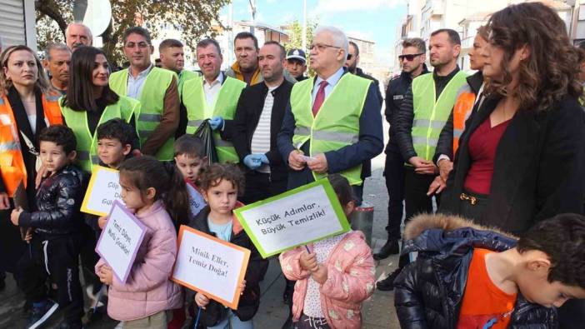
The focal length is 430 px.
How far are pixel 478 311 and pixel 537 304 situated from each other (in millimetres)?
201

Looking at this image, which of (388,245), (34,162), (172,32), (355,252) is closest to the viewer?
(355,252)

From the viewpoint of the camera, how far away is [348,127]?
10.2ft

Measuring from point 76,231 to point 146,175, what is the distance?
950 millimetres

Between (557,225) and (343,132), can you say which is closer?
(557,225)

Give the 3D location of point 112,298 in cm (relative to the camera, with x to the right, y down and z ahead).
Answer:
(-103, 76, 246)

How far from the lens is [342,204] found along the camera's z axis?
86.2 inches

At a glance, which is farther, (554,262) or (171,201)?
(171,201)

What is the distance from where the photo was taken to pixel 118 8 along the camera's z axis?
1312cm

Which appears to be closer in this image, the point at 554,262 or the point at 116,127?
the point at 554,262

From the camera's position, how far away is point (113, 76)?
167 inches

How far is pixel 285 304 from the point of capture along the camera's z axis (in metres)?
3.45

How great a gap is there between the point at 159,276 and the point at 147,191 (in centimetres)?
48

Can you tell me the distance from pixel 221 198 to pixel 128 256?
1.91 feet

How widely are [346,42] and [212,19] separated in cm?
1365

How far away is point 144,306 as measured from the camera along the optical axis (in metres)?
2.41

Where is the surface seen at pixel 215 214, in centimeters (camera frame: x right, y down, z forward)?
(-46, 30, 259)

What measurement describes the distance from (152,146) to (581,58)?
3106mm

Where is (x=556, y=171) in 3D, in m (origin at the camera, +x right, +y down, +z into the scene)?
(1.08, 0.03, 1.76)

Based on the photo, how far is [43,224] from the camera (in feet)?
9.21

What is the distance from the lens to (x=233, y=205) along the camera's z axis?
8.43 feet

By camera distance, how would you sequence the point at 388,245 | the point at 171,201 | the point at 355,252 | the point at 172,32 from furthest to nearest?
1. the point at 172,32
2. the point at 388,245
3. the point at 171,201
4. the point at 355,252

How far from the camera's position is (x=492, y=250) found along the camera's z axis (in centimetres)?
166
